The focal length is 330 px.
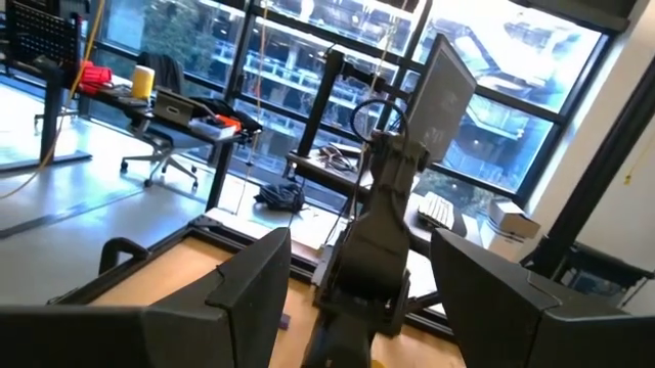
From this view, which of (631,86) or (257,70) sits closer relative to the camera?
(631,86)

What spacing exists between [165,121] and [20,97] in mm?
3068

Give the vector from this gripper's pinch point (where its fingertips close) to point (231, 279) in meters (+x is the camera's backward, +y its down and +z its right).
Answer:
(0.040, 0.000, -0.031)

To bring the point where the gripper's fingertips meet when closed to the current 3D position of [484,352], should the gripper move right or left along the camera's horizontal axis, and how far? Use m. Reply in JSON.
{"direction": "right", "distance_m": 0.025}

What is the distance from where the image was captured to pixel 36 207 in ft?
7.122

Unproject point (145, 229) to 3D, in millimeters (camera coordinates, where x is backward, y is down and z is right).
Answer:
(-2338, 302, -1315)

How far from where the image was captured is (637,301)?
270.3 centimetres

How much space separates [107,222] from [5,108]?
229.9 cm

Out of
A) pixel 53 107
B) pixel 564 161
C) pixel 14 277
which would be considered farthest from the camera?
pixel 564 161

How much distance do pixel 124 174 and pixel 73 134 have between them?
3.306ft

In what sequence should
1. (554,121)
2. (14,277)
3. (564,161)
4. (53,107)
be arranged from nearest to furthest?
(14,277)
(53,107)
(564,161)
(554,121)

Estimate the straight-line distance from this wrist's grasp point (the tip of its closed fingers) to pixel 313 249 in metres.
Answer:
0.799

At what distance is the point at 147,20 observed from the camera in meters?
3.537

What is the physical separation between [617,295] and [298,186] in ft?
9.787

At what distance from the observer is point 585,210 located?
60.8 centimetres

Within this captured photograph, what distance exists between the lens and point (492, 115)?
325.2 centimetres

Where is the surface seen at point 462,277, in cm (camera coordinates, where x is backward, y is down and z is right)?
(-8.2, 2.3, 3.3)

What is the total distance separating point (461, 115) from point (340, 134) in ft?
7.015

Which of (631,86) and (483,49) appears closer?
(631,86)

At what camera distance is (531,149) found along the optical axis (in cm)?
324.8

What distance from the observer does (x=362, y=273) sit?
335 mm

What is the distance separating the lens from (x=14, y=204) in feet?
6.906

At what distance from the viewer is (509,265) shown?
77mm

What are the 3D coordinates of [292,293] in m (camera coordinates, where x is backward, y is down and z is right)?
(-0.700, 0.227, -0.081)

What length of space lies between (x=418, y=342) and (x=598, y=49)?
3473 millimetres

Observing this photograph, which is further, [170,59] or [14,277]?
[170,59]

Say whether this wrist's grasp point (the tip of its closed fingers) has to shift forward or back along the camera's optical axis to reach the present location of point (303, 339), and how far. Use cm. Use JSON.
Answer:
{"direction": "forward", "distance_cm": 47.9}
